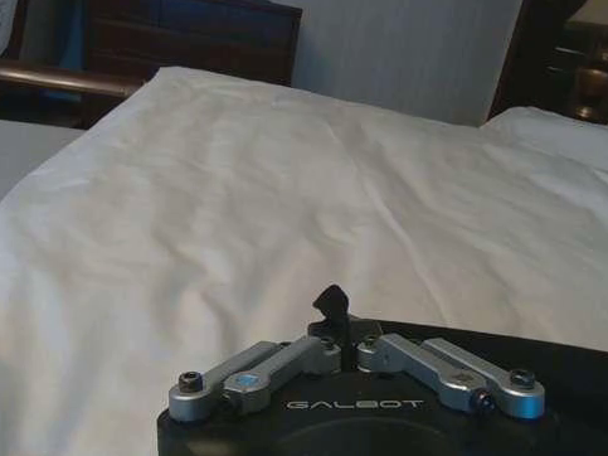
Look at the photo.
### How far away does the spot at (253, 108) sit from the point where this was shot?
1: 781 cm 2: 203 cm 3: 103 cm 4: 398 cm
3: 103 cm

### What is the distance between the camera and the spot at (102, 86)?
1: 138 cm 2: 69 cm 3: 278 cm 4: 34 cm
1: 138 cm

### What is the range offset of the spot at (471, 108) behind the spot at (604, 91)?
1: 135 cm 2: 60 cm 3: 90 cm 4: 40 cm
1: 135 cm

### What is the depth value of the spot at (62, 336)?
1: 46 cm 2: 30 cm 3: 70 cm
2: 30 cm

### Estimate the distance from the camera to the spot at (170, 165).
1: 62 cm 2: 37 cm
1: 62 cm

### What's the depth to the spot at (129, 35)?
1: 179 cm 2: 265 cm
2: 265 cm

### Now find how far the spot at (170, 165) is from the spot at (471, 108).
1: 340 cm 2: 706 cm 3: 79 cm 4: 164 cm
1: 340 cm

